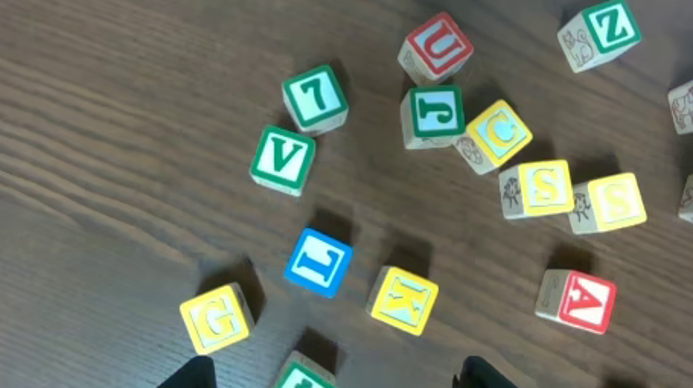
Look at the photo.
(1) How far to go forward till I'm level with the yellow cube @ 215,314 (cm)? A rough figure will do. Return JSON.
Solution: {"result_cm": 14}
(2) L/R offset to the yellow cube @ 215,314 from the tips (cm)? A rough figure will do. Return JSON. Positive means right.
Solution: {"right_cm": -6}
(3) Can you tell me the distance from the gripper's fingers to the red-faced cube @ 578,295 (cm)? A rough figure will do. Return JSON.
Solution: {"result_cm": 23}
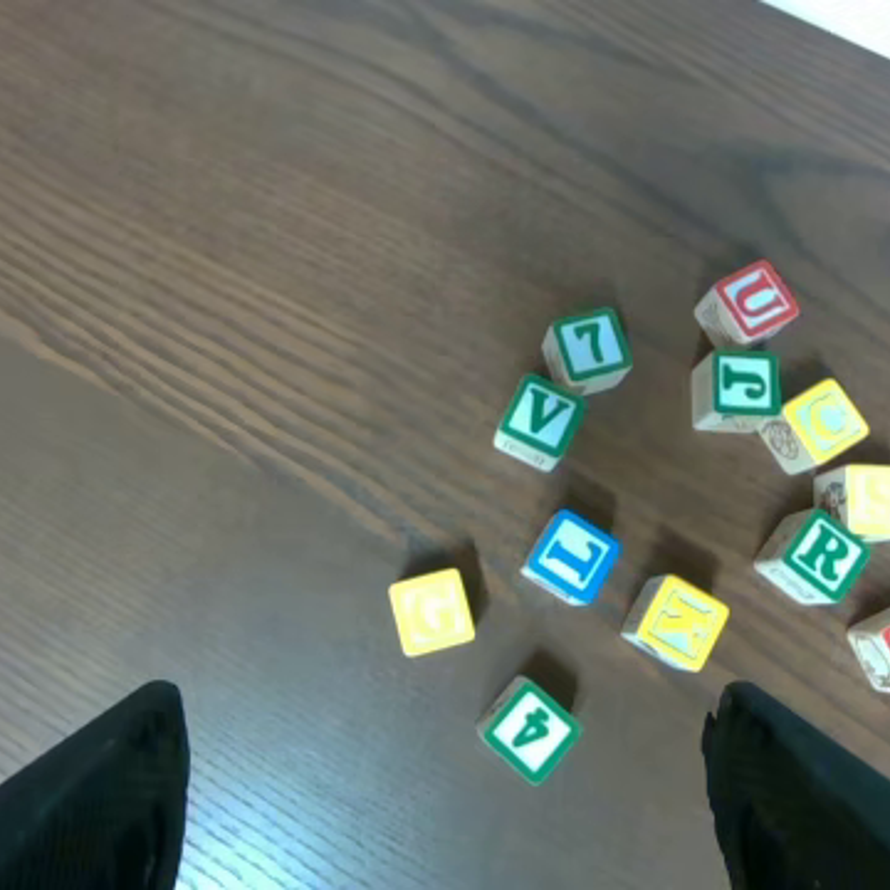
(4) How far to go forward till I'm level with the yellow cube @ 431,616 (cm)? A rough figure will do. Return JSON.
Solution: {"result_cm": 19}
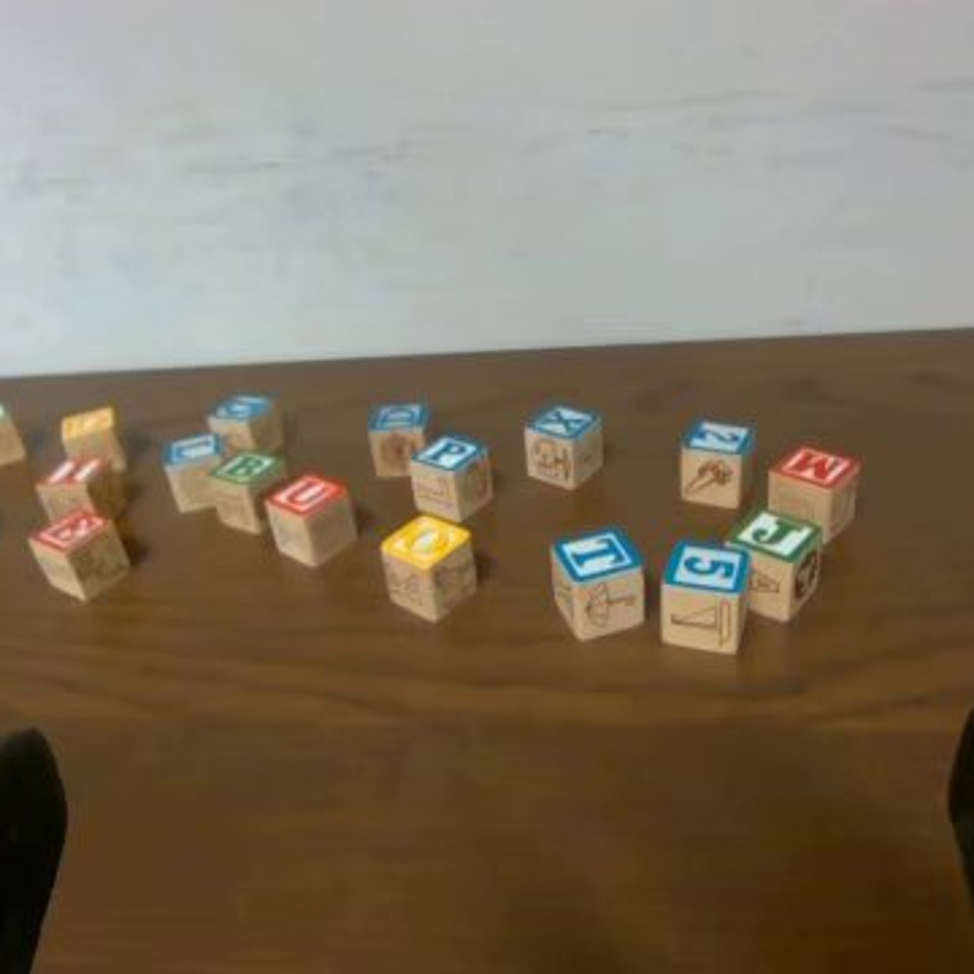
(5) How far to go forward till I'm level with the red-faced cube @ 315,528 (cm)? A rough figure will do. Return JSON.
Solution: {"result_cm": 30}
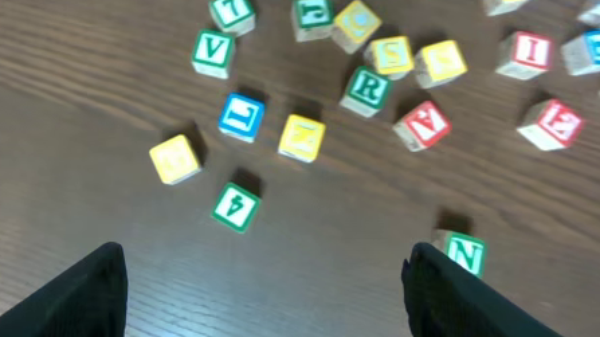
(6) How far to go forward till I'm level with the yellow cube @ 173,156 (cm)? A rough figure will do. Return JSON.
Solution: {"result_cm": 23}
